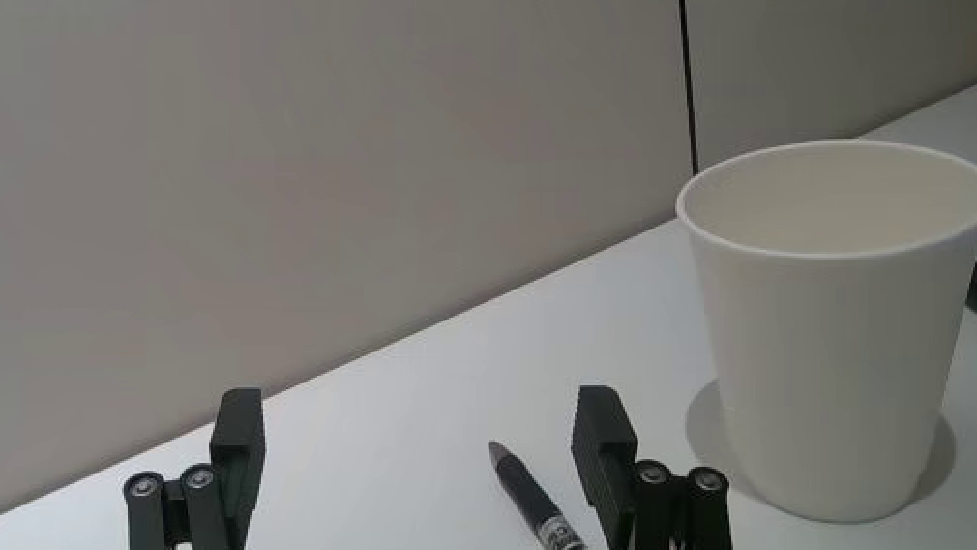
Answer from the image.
the white paper cup span across: 0.08 m
length (the white paper cup): 0.13 m
